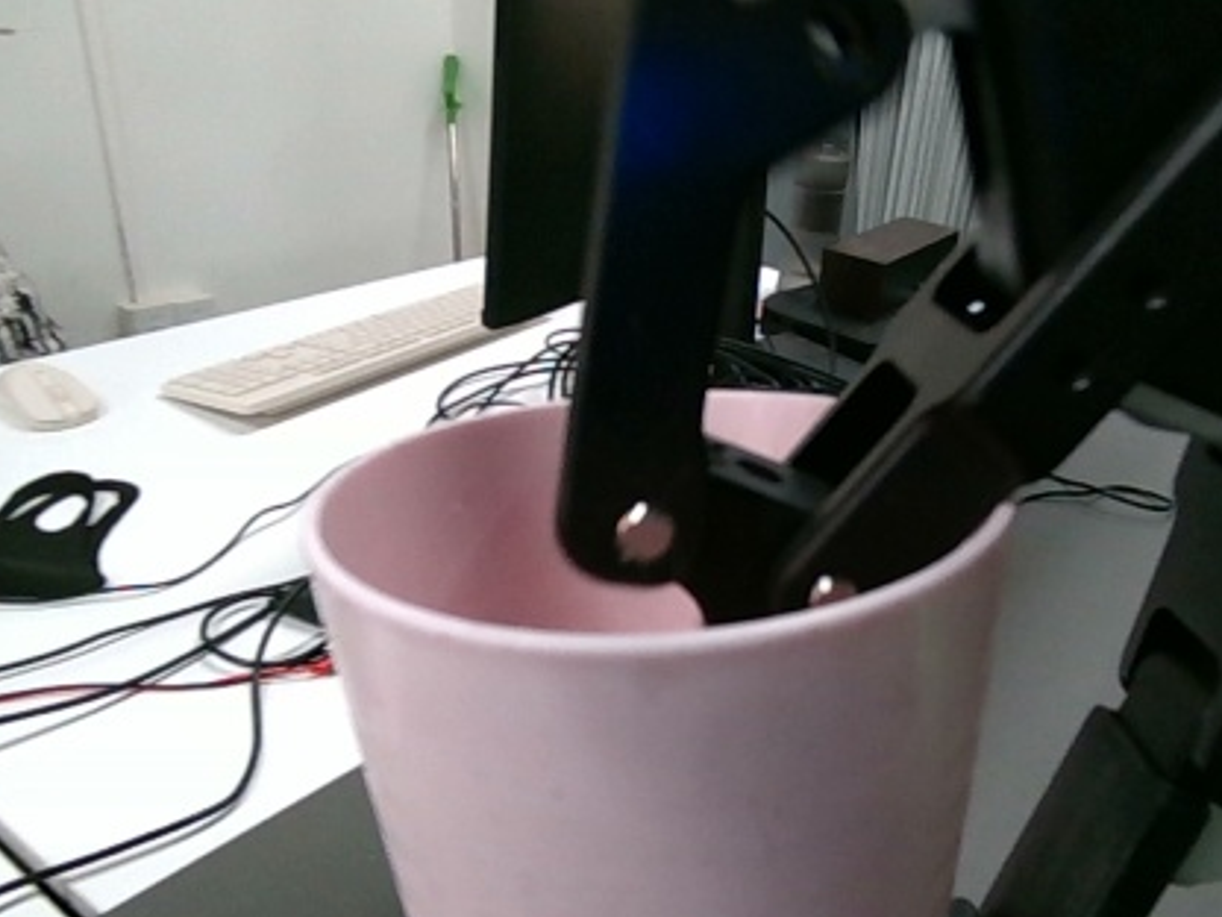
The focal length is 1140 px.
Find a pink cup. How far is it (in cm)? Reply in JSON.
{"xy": [671, 833], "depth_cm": 8.6}
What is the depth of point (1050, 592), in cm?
91.6
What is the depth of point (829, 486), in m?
0.130
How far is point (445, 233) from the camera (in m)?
2.679
